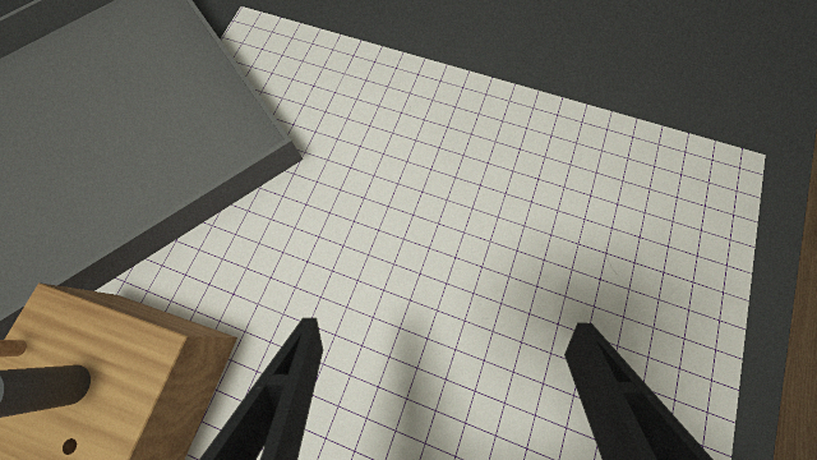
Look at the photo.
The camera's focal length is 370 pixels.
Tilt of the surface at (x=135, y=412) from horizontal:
0°
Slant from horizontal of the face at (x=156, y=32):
0°
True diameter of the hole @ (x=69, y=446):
6 mm
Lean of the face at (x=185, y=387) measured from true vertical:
0°
